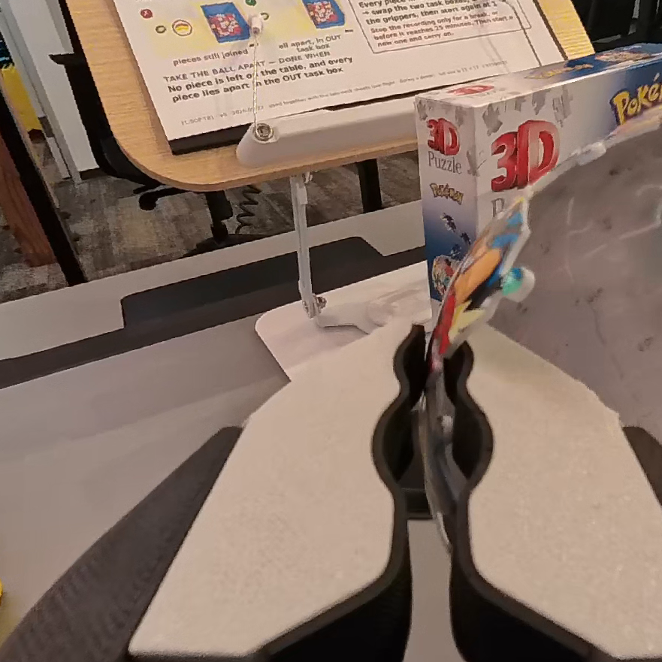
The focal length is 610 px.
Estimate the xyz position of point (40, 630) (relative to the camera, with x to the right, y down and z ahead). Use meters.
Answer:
(-0.030, 0.033, 0.069)

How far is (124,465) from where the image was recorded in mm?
415

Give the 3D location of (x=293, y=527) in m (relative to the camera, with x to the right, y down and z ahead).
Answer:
(-0.004, 0.026, 0.078)

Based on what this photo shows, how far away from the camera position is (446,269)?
1.191 ft

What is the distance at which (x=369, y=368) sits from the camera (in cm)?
10.8

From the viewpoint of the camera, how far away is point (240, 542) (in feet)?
0.251

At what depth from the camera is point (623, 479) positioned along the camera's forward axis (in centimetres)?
7.7

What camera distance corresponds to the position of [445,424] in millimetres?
120

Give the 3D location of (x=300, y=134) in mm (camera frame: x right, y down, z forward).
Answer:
(-14, -113, 372)

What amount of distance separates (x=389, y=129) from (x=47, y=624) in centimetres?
36.4

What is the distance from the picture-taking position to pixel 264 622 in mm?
66

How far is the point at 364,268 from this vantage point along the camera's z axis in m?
0.618

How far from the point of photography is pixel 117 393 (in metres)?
0.495
